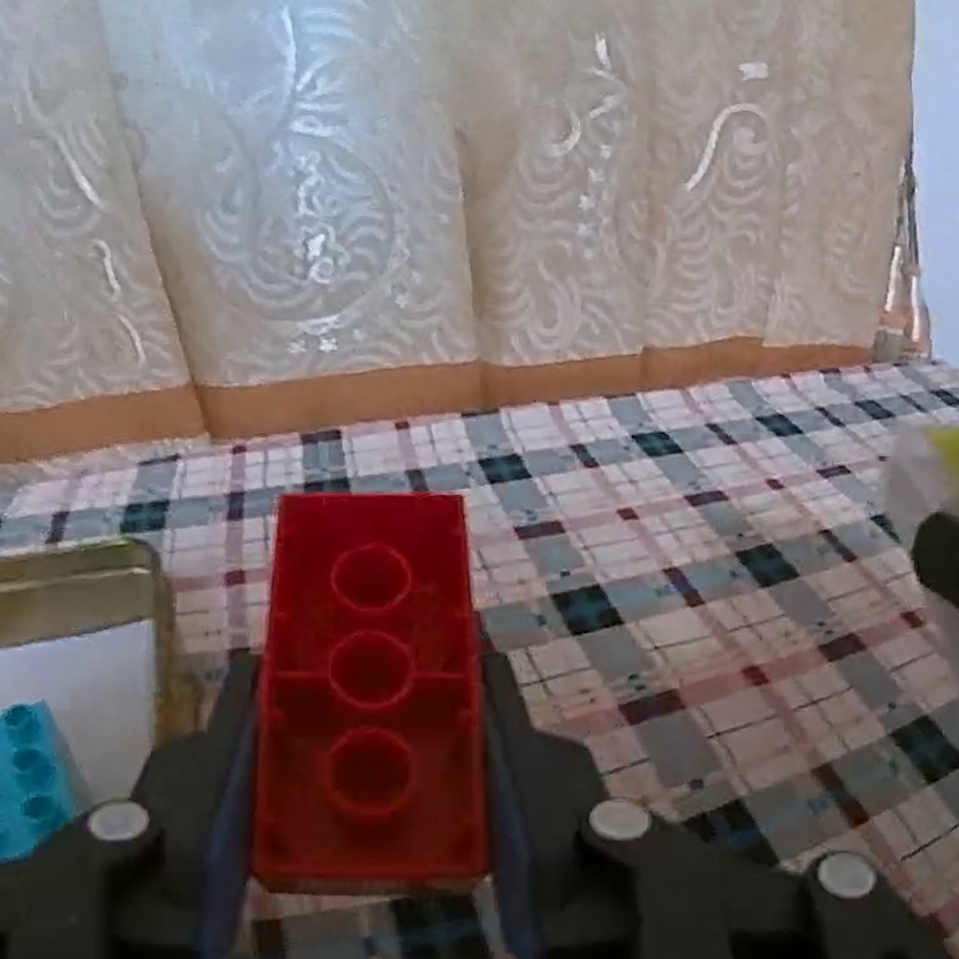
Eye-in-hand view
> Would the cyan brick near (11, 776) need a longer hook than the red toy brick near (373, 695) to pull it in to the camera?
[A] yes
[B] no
A
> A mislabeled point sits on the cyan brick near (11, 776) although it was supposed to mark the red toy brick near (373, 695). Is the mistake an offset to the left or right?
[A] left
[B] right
A
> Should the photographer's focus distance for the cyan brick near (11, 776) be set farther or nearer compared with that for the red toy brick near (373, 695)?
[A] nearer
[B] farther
B
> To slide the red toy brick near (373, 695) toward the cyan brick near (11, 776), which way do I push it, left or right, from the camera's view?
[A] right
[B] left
B
